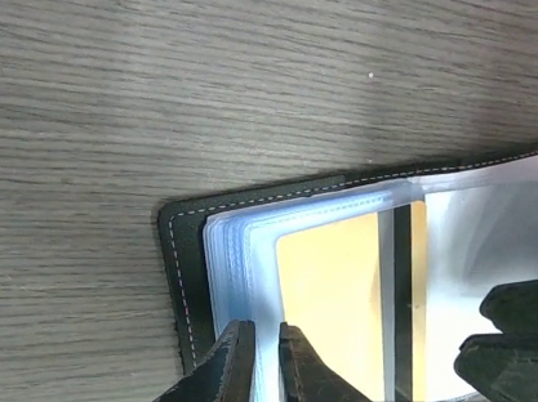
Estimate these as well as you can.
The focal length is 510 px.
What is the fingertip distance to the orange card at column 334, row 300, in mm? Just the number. 28
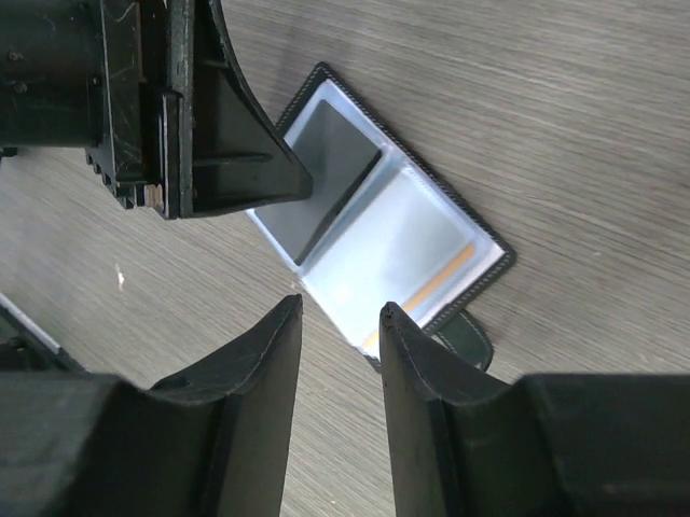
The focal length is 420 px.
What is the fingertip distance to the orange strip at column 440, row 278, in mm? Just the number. 87
